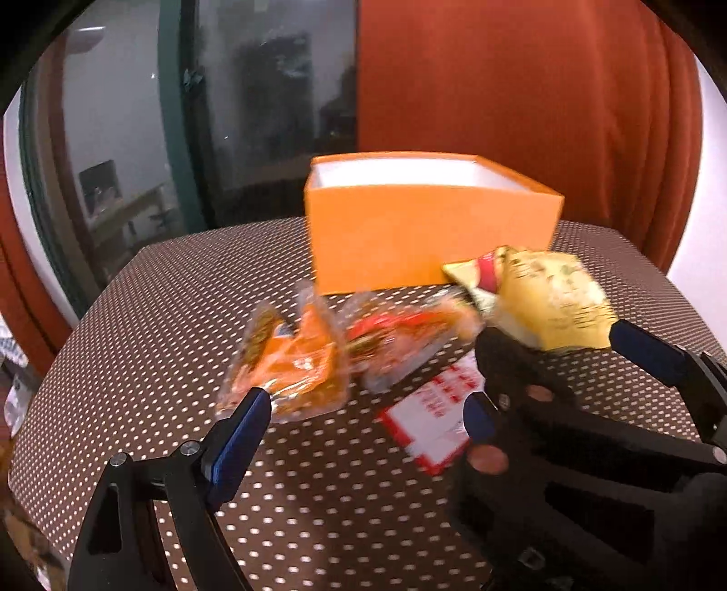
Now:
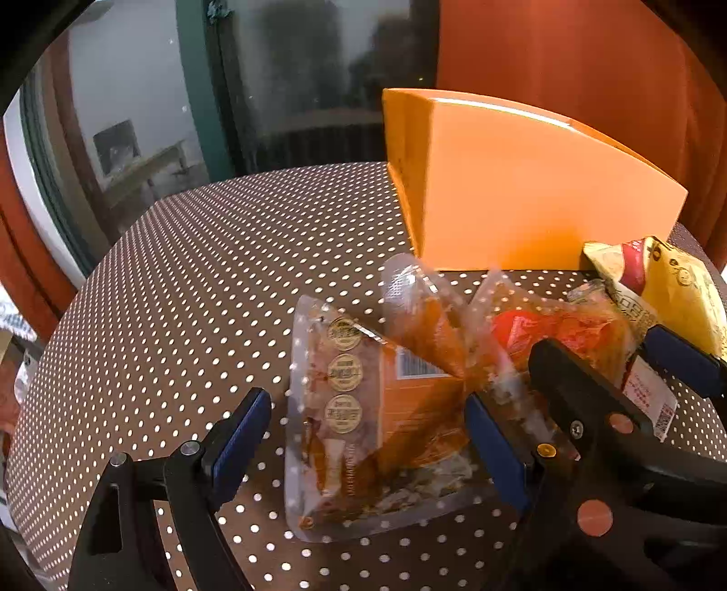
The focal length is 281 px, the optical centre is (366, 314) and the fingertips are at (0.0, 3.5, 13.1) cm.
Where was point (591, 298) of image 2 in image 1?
[440, 302]
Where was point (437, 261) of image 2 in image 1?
[326, 288]
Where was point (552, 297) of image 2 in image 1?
[415, 304]
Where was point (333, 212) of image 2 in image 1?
[277, 260]
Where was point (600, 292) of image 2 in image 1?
[453, 296]
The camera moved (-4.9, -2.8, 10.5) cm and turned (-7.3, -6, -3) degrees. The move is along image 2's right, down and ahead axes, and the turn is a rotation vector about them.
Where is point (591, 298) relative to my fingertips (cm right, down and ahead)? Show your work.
Match in image 1: (440, 302)
Lens distortion: too large to triangulate
Estimated depth ≈ 14.1 cm
Right of the camera ≈ 14.9 cm
Down from the camera ≈ -1.1 cm
From the fingertips = (right, down, depth) - fingertips = (14.9, -1.1, 14.1) - (0.0, 3.5, 13.1) = (14.9, -4.6, 1.0) cm
Would closing now pinch that exact spot? no
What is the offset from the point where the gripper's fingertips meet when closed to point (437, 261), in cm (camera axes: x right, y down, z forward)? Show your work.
Match in image 1: (326, 288)
Lens distortion: small
Without the rotation = (326, 288) rotated by (7.3, 6, 3) degrees = (358, 250)
Shift in x = 358 - 437 = -79 px
Pixels from centre = 358 - 366 = -8 px
Depth = (focal length · move right - pixels from centre · move ahead) / shift = (281 · (-4.9) - (-8) · 10.5) / (-79) = (-1376.9 - (-84)) / (-79) = -1292.9 / (-79) = 16.4 cm
Right of the camera ≈ 4.3 cm
Down from the camera ≈ -3.2 cm
From the fingertips = (right, down, depth) - fingertips = (4.3, -3.2, 16.4) - (0.0, 3.5, 13.1) = (4.3, -6.7, 3.3) cm
Would closing now pinch that exact spot? no
